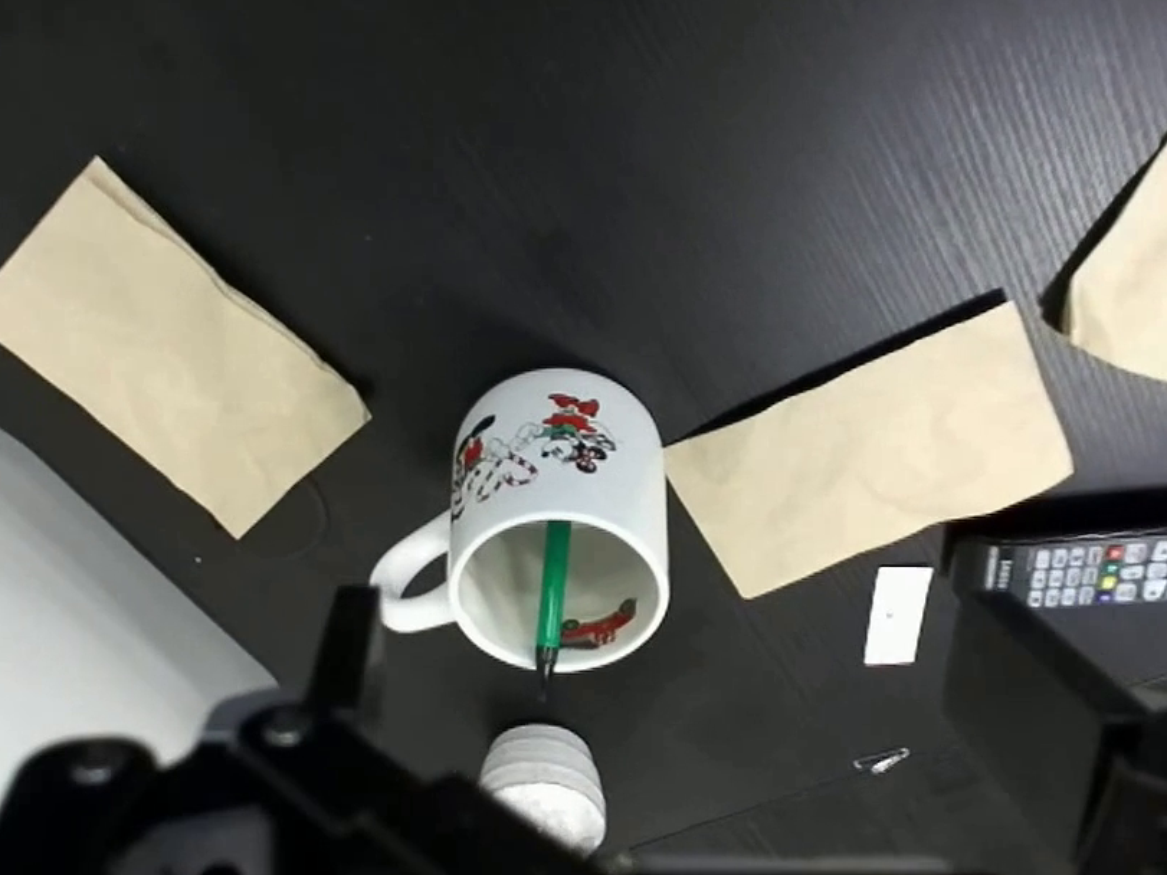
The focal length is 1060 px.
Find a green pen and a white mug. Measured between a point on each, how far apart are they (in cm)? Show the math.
Green pen: pixel (561, 564), depth ~ 48.1 cm
White mug: pixel (554, 459), depth ~ 43.0 cm
Offset in the image plane ~ 4.6 cm
Depth offset = 48.1 - 43.0 = 5.1 cm
Total distance = sqrt(offset in the image plane**2 + depth offset**2) = sqrt(4.6**2 + 5.1**2) = 6.9 cm
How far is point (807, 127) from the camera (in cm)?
41.8
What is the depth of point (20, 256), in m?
0.465
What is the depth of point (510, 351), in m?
0.487
